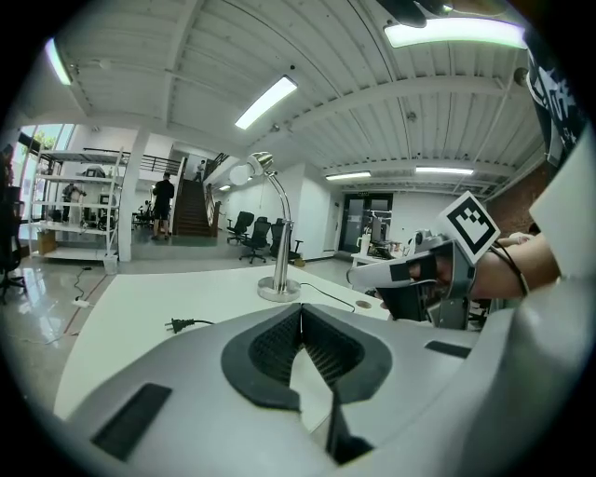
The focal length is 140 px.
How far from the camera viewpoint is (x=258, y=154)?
1.085 ft

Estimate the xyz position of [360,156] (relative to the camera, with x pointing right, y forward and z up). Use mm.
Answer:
(1471, 2947, 1957)

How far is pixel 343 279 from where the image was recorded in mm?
3072

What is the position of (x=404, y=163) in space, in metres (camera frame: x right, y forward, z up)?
(2.422, 2.577, 1.707)

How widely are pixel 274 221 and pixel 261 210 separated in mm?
794

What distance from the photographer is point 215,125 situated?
220.4 cm

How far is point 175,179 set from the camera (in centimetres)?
369.1

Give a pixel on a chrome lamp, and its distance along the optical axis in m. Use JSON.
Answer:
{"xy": [282, 243], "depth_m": 0.462}

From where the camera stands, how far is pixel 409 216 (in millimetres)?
3801

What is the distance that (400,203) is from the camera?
3.98 meters

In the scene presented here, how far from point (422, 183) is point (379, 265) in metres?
4.91

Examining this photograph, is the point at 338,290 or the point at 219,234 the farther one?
the point at 219,234

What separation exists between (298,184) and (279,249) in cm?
351.7

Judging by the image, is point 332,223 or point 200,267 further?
point 332,223

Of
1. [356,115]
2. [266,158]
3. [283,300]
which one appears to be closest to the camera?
[266,158]

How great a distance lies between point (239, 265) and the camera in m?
2.96

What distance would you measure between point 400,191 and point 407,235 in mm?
1468

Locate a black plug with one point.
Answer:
(177,324)

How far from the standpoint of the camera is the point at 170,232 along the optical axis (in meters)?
3.53
